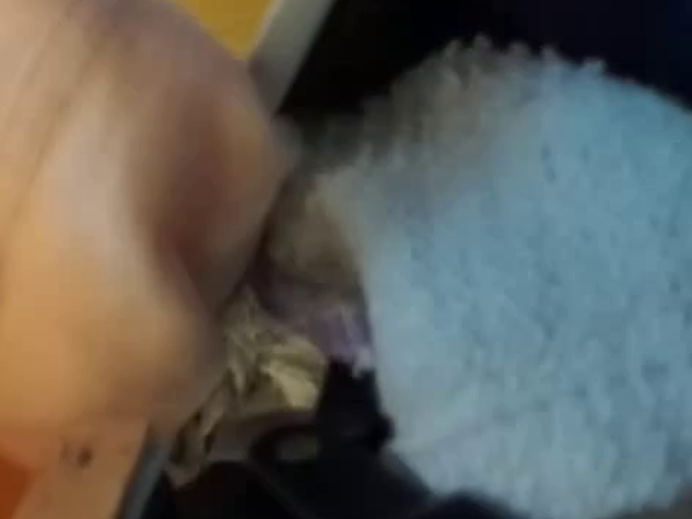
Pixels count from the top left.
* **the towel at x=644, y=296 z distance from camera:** 4.5in.
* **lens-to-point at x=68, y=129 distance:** 5.3in.
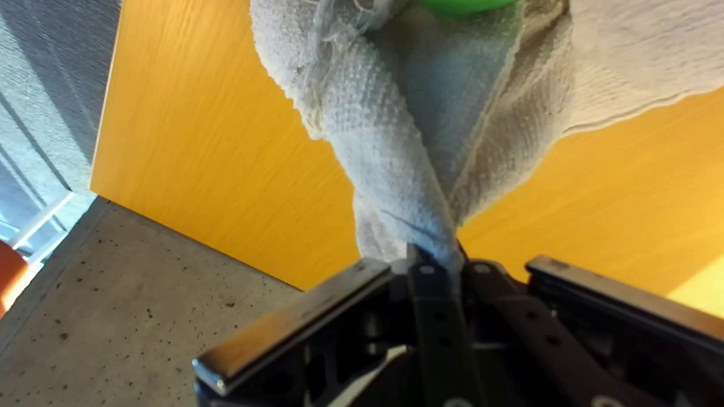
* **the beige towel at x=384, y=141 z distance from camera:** 5.6in.
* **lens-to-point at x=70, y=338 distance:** 16.4in.
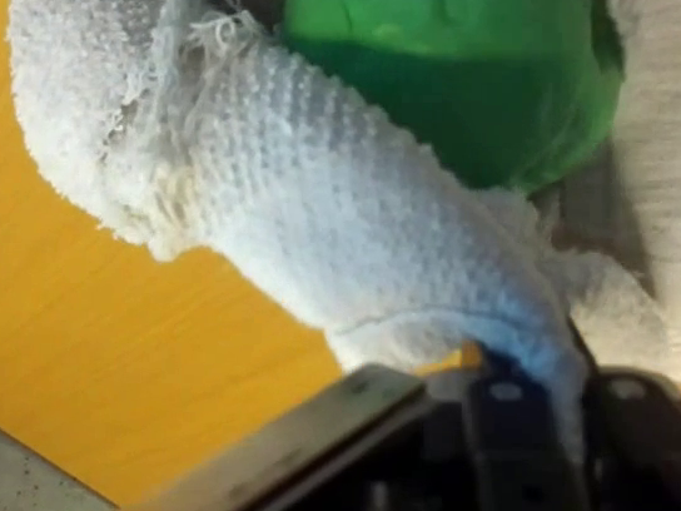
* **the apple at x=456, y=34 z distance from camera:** 7.4in.
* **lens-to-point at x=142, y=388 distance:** 19.7in.
